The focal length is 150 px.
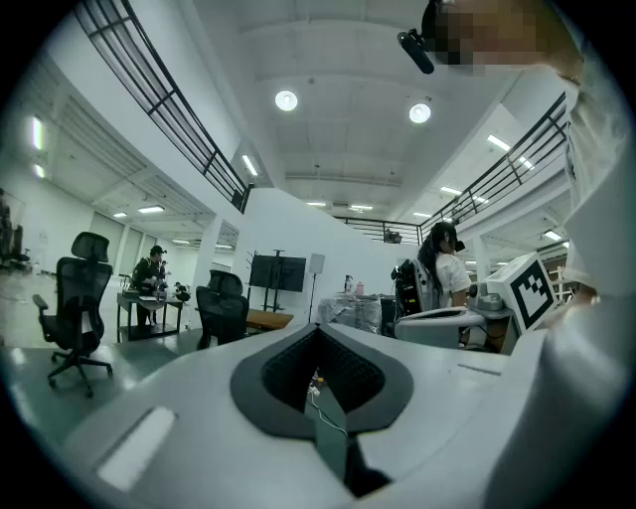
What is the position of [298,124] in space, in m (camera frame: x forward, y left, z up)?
(4.226, 0.644, 4.236)

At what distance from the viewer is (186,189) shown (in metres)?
1.859

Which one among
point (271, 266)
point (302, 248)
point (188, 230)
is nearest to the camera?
point (271, 266)

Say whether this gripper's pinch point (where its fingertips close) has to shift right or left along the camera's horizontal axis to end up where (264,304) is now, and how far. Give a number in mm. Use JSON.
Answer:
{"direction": "left", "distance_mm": 1049}

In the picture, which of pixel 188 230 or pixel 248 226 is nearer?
pixel 248 226

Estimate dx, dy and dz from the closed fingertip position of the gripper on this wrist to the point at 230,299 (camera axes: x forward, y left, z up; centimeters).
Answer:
(86.9, 65.0, -32.1)

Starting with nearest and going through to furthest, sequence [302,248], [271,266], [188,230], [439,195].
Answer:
[271,266] → [302,248] → [188,230] → [439,195]

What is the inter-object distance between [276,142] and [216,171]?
11.208ft

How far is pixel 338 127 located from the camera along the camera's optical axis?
420.5 centimetres

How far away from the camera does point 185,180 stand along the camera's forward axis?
1797 millimetres

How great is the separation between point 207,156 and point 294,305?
3505 mm

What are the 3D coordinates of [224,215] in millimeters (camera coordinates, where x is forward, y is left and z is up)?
(2934, 2046, 739)

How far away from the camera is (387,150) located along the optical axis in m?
4.670

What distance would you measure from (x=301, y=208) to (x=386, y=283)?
8.970 feet

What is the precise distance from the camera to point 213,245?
106.43 inches

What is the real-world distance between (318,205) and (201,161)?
637.2 centimetres

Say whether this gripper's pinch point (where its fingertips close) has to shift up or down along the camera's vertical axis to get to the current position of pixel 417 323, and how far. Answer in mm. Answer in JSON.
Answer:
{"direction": "down", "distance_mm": 50}

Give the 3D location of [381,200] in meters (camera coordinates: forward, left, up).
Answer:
(7.512, -3.421, 2.624)

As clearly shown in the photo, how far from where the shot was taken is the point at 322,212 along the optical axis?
3664 millimetres

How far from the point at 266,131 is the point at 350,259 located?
4922mm

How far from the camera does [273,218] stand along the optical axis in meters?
3.652

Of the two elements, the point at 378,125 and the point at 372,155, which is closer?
the point at 378,125

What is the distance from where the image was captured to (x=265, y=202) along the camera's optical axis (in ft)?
12.451

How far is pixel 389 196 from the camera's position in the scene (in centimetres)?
708.8

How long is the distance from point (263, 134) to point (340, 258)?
458.7 centimetres

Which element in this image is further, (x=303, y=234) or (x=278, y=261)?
(x=303, y=234)

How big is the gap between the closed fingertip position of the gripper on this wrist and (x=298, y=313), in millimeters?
3046
